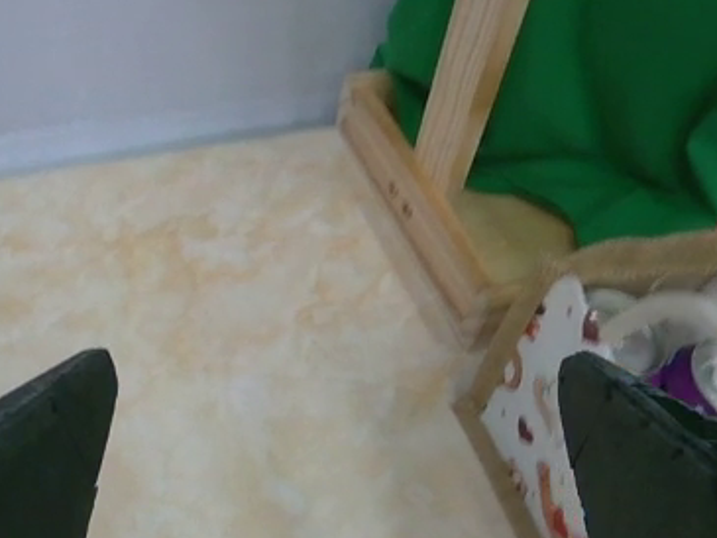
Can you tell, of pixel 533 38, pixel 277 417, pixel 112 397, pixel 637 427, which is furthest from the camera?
pixel 533 38

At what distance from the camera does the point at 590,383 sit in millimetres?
132

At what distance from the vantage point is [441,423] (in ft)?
1.565

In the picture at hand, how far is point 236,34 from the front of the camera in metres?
0.578

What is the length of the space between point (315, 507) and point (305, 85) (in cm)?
35.9

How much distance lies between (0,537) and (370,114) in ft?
1.663

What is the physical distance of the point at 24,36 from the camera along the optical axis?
0.512 metres

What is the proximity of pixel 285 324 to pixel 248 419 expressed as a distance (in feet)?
0.242

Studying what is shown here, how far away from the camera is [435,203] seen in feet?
1.718

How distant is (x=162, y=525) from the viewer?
0.408m

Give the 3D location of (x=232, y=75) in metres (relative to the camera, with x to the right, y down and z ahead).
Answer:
(-0.100, -0.153, 0.604)

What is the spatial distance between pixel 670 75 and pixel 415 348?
0.237 meters

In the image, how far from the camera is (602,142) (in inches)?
22.52

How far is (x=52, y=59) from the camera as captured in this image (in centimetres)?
53.2

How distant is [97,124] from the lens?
584 mm

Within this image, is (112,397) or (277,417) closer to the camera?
(112,397)

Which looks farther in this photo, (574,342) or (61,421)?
(574,342)

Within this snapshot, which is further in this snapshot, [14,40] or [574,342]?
[14,40]

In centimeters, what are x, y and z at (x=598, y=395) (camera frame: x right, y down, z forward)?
(4.0, 2.1, 12.9)

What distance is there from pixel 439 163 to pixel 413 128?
66 mm

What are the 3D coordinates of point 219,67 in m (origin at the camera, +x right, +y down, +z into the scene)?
(-0.109, -0.157, 0.594)

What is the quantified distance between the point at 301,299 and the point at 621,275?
0.213m

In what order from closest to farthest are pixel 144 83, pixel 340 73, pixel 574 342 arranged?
pixel 574 342, pixel 144 83, pixel 340 73
